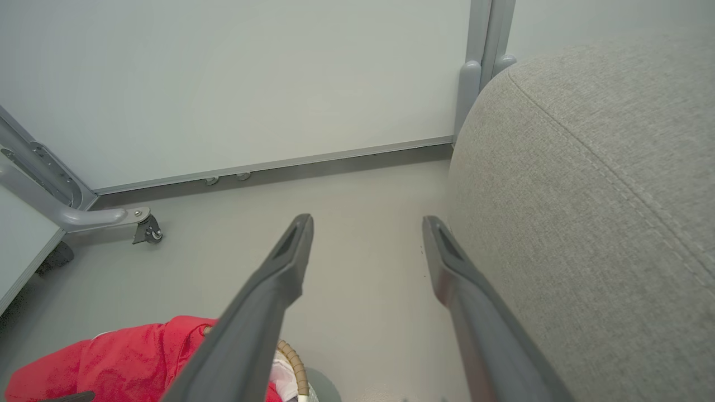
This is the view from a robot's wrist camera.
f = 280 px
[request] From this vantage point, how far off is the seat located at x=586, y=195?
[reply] 16.5 centimeters.
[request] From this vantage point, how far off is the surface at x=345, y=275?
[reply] 52.7 centimeters.
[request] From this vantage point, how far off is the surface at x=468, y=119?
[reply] 32.2 centimeters.
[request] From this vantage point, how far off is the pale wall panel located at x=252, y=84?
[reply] 54.0 centimeters.
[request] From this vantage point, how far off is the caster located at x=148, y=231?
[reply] 63.2 centimeters.
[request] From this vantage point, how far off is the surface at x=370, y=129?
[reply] 62.0 centimeters.
